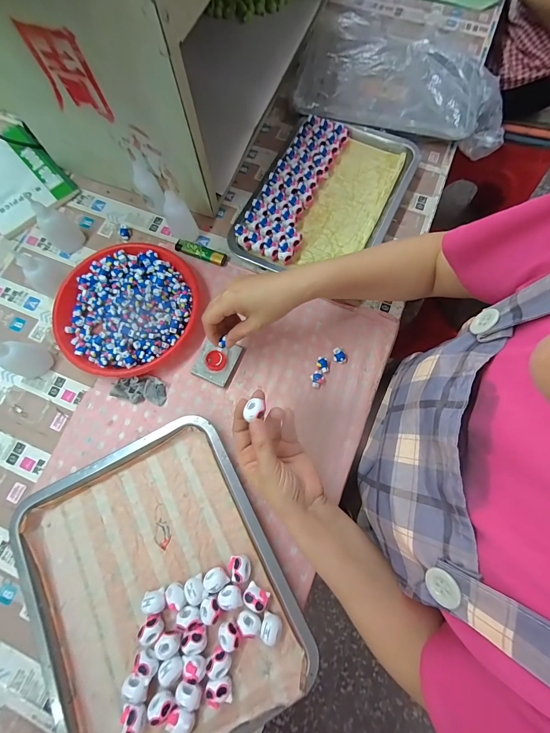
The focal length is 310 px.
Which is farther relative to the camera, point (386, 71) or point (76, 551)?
point (386, 71)

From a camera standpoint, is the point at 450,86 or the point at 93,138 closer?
the point at 93,138

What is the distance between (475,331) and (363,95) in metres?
0.473

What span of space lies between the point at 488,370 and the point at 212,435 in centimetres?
29.0

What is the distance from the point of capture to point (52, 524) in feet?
1.233

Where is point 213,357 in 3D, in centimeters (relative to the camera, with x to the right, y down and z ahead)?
(-8.2, -1.2, 41.2)

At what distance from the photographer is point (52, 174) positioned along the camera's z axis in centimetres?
51.3

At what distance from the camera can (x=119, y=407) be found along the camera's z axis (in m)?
0.413

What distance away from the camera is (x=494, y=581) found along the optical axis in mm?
189

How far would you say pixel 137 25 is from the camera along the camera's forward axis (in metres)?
0.283

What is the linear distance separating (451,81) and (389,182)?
0.215 metres

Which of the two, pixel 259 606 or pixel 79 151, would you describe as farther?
pixel 79 151

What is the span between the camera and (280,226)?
0.458 meters

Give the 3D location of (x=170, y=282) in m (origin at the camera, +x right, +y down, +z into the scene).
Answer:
(-0.149, -0.119, 0.442)

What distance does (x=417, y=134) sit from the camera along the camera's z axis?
49.5cm

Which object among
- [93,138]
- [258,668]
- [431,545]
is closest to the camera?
[431,545]

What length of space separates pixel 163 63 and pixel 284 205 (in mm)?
212

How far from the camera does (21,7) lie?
1.008 ft

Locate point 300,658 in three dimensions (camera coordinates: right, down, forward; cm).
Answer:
(2.6, 30.3, 32.3)

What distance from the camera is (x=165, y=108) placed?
0.349m

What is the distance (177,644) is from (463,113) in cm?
81.6

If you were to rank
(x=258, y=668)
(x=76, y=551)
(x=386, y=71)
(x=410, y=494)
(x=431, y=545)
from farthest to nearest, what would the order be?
1. (x=386, y=71)
2. (x=76, y=551)
3. (x=258, y=668)
4. (x=410, y=494)
5. (x=431, y=545)

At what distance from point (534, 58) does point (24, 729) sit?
4.192 ft
